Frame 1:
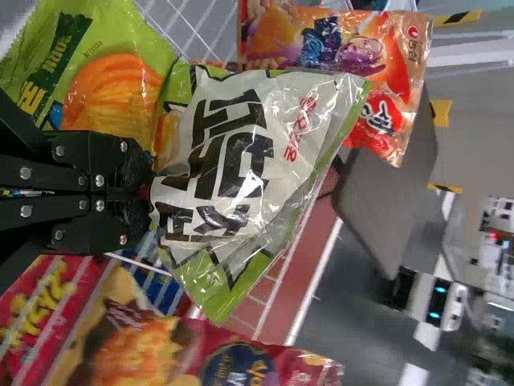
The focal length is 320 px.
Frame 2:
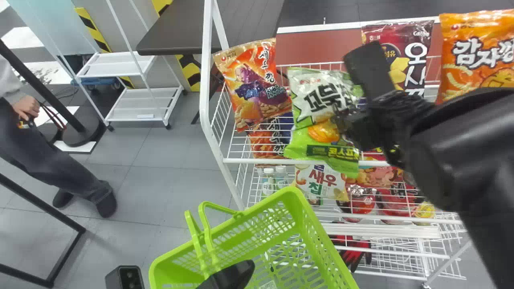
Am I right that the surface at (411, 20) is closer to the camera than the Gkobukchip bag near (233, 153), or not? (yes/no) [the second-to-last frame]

no

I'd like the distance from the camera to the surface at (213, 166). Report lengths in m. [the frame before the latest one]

0.161

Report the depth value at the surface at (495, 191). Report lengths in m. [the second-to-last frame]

1.817

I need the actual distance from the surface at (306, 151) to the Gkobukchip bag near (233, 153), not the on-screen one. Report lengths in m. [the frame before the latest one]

0.045

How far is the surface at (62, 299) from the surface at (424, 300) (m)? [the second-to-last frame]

3.546

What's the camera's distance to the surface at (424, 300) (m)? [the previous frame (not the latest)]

3.192

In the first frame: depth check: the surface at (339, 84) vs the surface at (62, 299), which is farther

surface at (62, 299)

